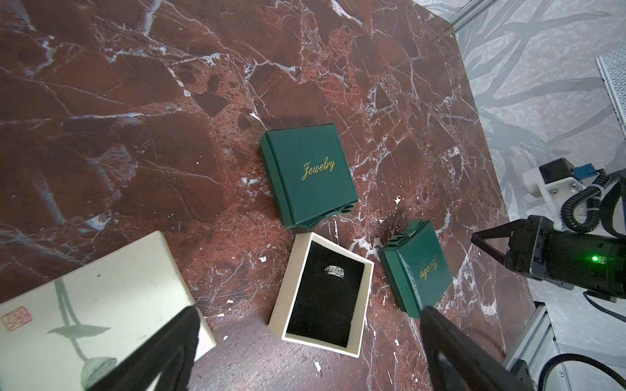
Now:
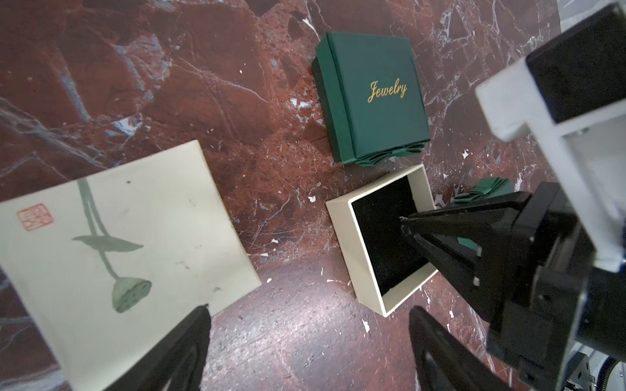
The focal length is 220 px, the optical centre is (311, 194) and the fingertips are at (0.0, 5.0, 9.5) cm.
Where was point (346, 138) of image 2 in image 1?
[286, 210]
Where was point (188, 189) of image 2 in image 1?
[151, 272]
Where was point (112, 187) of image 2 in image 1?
[84, 282]
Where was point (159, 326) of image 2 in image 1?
out of view
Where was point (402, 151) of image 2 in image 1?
[334, 213]
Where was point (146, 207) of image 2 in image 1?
[113, 294]
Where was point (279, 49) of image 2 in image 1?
[230, 140]
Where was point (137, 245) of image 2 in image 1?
[105, 328]
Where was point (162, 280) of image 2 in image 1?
[125, 355]
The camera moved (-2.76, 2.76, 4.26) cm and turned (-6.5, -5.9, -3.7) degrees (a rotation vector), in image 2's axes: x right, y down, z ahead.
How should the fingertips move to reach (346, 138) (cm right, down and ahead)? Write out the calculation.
In image 1: (286, 210)
Lens distortion: small, but non-square pixels can throw off triangulation
Depth ≈ 16.0 cm
Right of the camera ≈ 2.5 cm
Down from the camera ≈ -3.8 cm
Offset = (right, down, depth) − fingertips = (2.5, -3.8, 16.0) − (0.0, 5.0, 9.5) = (2.5, -8.8, 6.5) cm
Between the fingers? no
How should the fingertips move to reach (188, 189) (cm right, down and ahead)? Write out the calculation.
In image 1: (151, 272)
Lens distortion: small, but non-square pixels can throw off triangulation
Depth ≈ 11.8 cm
Right of the camera = (x − centre x) × depth / focal length = (188 − 311) × 11.8 / 220 = -6.6 cm
Down from the camera = (y − centre y) × depth / focal length = (189 − 194) × 11.8 / 220 = -0.3 cm
Offset = (right, down, depth) − fingertips = (-6.6, -0.3, 11.8) − (0.0, 5.0, 9.5) = (-6.6, -5.3, 2.3) cm
Between the fingers? no
